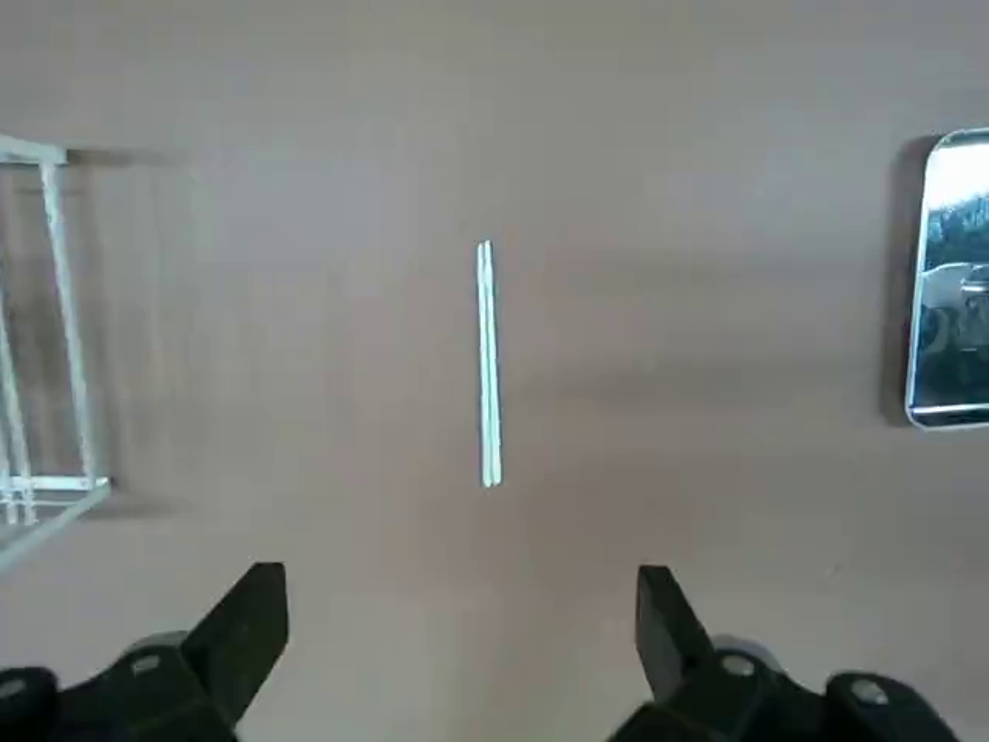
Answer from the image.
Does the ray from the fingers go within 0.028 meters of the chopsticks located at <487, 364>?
Yes.
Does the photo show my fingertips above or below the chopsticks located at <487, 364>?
Below.
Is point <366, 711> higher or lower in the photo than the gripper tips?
Lower.
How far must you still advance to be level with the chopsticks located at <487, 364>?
40.3 centimeters.
